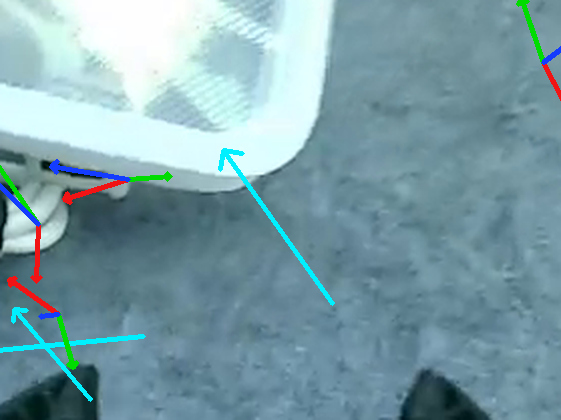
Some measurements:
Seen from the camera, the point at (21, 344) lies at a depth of 22.9 centimetres.
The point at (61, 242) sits 22.9 centimetres from the camera.
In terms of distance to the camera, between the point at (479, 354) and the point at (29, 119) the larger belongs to the point at (479, 354).
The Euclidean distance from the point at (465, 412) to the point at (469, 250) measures 13.5 centimetres.
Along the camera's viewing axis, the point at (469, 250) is 25.1 centimetres out.
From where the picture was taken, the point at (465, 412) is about 11.9 centimetres away.
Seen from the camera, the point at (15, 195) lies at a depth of 21.5 centimetres.
